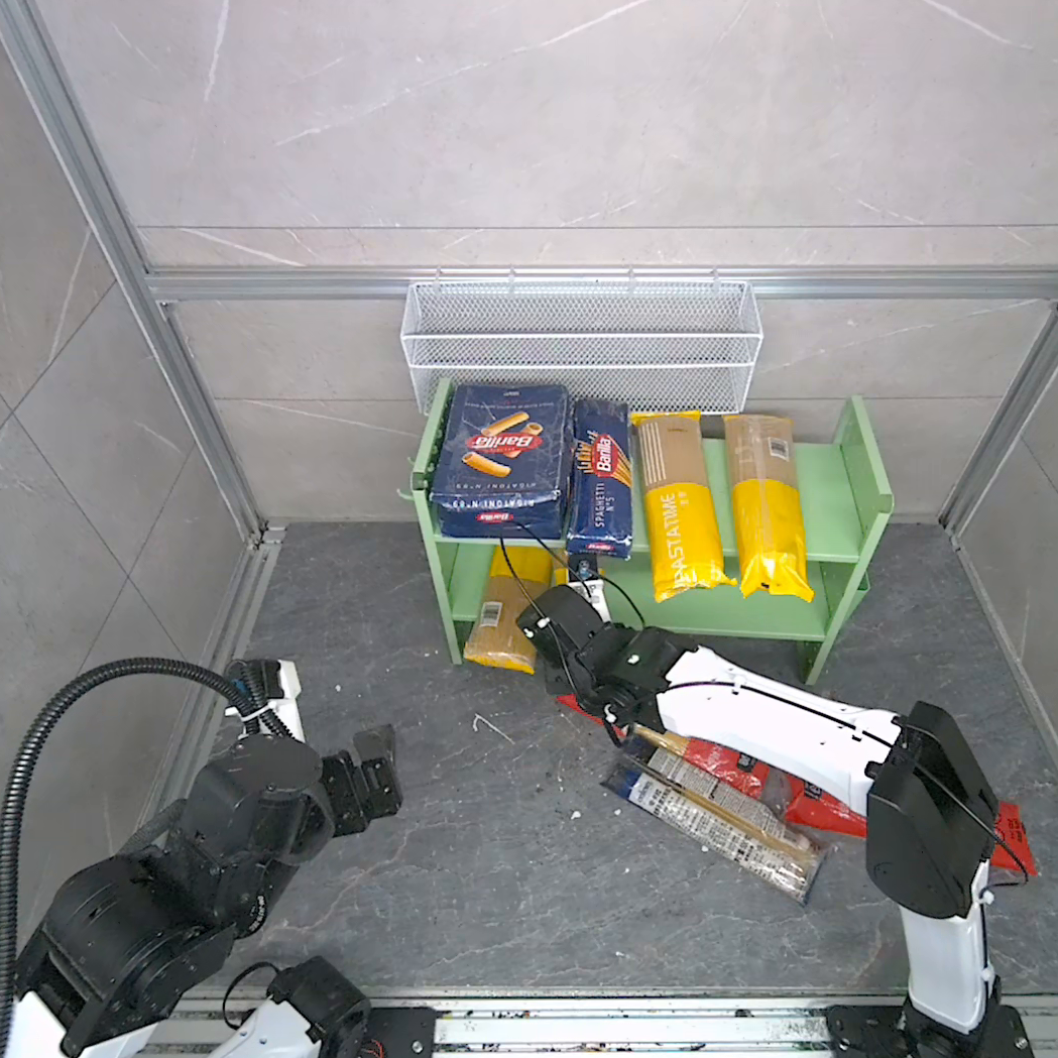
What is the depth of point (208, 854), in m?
0.421
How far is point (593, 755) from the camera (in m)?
0.964
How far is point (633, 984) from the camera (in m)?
0.794
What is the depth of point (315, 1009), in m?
0.647
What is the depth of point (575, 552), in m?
0.781
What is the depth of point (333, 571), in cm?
116.6
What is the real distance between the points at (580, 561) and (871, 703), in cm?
51.5
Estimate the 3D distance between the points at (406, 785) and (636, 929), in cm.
33.0
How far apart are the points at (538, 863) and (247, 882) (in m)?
0.481
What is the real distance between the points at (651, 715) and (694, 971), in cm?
36.4
